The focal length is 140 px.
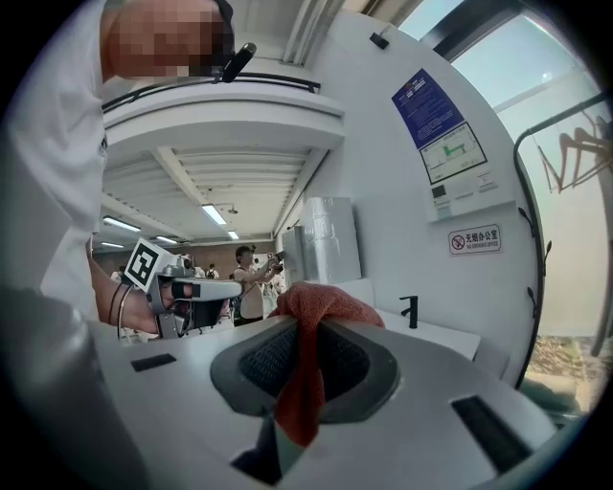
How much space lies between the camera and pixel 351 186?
4.062 ft

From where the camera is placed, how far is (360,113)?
37.95 inches

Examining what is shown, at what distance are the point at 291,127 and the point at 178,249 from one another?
6.013 metres

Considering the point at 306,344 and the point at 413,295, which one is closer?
the point at 306,344

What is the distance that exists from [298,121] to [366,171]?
793 millimetres

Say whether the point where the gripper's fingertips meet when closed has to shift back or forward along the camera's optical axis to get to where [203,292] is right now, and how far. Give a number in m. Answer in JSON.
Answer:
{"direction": "forward", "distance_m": 0.074}

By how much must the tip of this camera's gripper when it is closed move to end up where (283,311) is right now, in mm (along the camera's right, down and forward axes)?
(-12, 1, 3)

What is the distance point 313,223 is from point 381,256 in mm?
551

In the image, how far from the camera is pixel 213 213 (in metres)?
2.564

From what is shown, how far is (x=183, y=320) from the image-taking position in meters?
0.165

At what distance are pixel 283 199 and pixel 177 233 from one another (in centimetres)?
406.7

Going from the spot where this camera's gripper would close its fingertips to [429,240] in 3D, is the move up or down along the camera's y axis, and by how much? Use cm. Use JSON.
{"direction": "up", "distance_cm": 7.2}

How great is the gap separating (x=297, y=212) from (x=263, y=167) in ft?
4.213

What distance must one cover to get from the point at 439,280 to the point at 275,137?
169.1cm

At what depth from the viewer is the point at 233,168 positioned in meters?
1.908

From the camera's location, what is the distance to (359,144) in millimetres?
1064

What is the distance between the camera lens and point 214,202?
2773mm

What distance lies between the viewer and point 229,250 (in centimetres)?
488.3

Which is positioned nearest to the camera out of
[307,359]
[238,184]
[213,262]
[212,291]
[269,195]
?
[307,359]

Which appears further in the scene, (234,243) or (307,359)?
(234,243)

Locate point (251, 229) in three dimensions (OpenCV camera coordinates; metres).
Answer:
(-1.951, -0.527, 4.858)

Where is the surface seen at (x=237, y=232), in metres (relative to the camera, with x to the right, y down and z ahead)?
(-2.435, -0.423, 4.726)

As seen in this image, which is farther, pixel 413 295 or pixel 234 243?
pixel 234 243

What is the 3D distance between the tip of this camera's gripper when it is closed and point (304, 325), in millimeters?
13

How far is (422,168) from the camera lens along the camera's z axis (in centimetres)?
58.8

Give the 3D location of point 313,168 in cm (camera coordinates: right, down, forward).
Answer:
(9.1, -106.2, 189.9)

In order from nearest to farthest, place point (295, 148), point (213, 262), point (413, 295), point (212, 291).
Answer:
point (212, 291) < point (413, 295) < point (295, 148) < point (213, 262)
